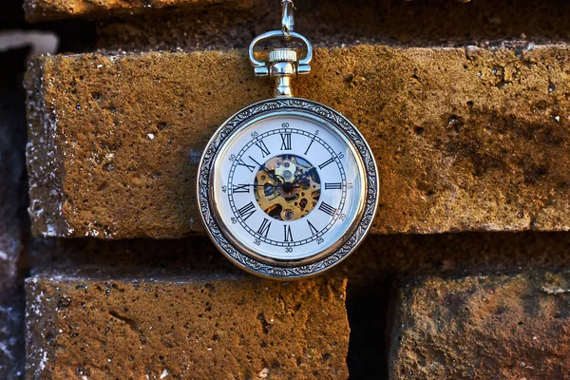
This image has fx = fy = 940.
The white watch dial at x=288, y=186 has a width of 0.040 metres.
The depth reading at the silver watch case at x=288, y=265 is 0.246 metres.
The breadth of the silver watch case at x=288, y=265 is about 0.048 metres.
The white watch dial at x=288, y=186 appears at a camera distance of 0.247 metres.
